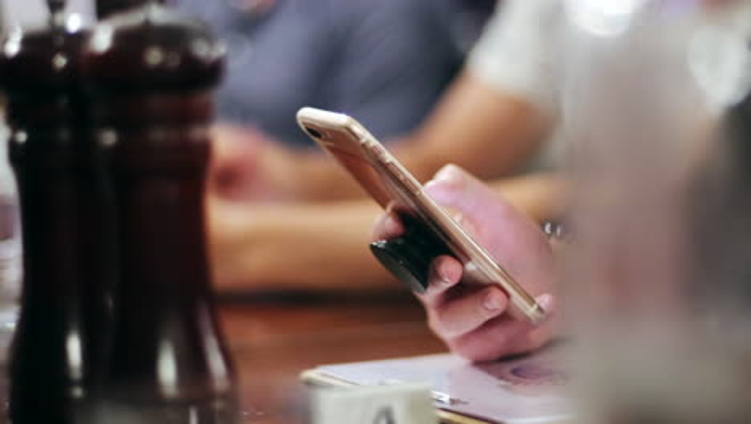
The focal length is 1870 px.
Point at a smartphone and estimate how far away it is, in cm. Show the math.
Location: (410, 201)
Endpoints: (304, 108), (544, 317)
Size in the image = √((544 - 304)² + (317 - 108)²) = 318 px
Real size ≈ 13.5 cm
Depth = focal length · real size / size in the image = 1870 · 13.5 / 318 = 79.4 cm
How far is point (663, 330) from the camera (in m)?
0.579
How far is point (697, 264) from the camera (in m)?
0.577
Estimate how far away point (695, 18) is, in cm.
58.4
